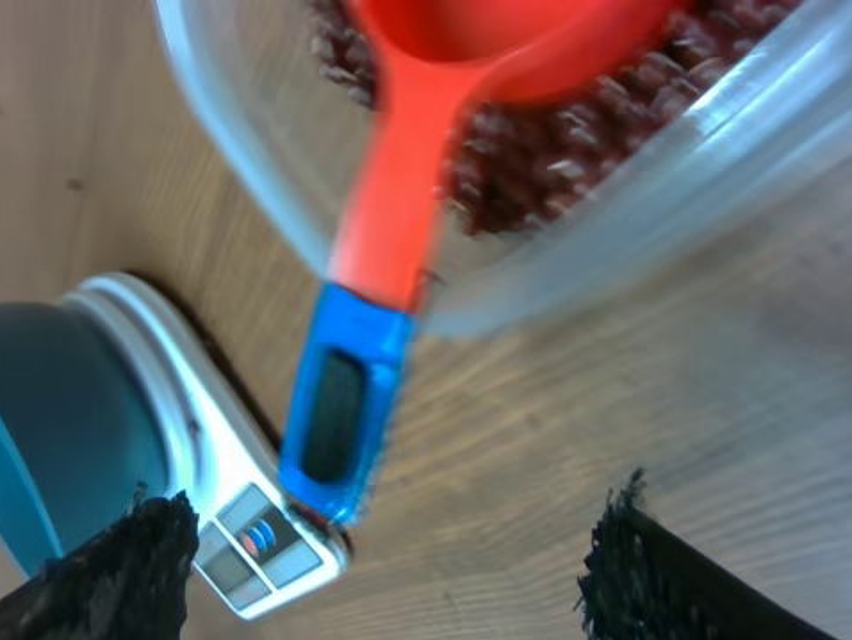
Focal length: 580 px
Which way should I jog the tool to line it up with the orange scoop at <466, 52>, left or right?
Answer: Right, judging by the image.
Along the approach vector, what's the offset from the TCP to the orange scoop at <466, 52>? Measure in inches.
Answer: 1.7 in along the approach axis.
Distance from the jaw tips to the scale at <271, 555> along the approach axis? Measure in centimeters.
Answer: Estimated 15.8 cm.
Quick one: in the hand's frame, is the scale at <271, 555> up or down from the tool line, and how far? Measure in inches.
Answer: Go 6.9 in down.
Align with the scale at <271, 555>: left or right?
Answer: Left!
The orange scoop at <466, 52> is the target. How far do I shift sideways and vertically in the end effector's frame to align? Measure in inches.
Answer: Shift 0.5 in right and 2.8 in up.
